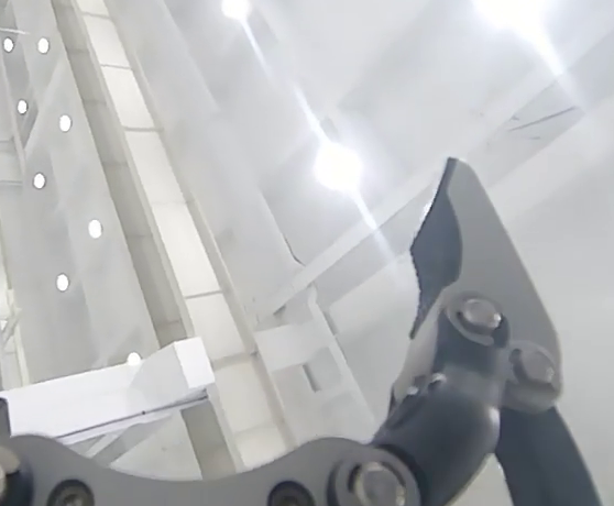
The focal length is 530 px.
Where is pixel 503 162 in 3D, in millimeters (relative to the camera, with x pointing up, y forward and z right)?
(735, 4507, 1528)

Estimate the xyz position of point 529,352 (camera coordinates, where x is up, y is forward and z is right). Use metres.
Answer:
(-0.014, 0.093, 0.033)

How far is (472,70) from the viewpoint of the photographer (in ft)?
14.454

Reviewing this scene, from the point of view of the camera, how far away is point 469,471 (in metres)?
0.077

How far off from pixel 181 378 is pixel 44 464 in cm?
568.4

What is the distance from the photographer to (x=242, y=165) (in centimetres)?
572.8

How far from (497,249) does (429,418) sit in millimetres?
41

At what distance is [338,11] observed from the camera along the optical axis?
484.6 cm

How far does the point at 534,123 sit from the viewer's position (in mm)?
4321

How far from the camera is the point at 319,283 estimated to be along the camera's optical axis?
553.1 centimetres

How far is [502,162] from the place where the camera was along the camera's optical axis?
4516mm

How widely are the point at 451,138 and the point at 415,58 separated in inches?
29.54

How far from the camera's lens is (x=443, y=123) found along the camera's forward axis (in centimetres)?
462.3

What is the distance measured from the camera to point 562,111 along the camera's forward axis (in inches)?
165.43

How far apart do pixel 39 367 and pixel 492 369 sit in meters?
7.119

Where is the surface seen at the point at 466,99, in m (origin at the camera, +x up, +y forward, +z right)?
(1.252, 4.486, 1.288)

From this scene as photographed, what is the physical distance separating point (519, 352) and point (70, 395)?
6016mm
